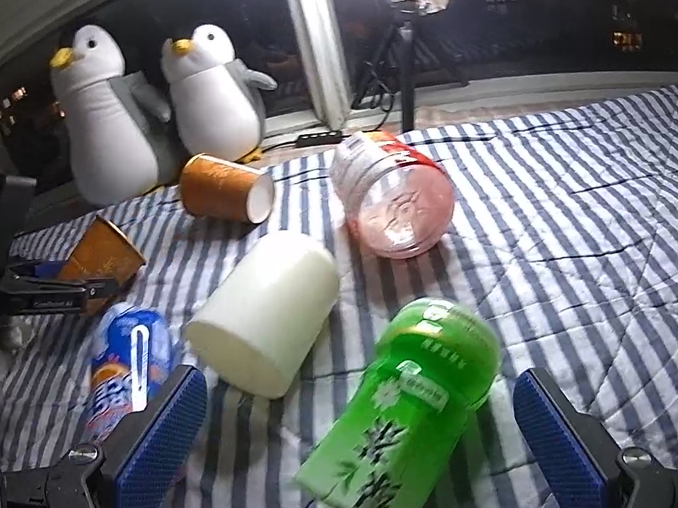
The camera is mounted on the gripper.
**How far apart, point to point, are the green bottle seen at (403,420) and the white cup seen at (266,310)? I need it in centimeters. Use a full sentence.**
A string stretched from the green bottle seen at (403,420) to the white cup seen at (266,310) would measure 10.7 cm.

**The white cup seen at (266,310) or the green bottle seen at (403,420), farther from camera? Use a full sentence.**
Of the pair the white cup seen at (266,310) and the green bottle seen at (403,420), the one farther out is the white cup.

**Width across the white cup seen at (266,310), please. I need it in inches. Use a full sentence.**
Measured across, the white cup seen at (266,310) comes to 2.8 in.

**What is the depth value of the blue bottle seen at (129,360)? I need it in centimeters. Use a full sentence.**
The camera is separated from the blue bottle seen at (129,360) by 23.1 cm.

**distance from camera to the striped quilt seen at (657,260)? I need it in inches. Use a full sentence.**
Along the camera's viewing axis, the striped quilt seen at (657,260) is 10.9 in out.

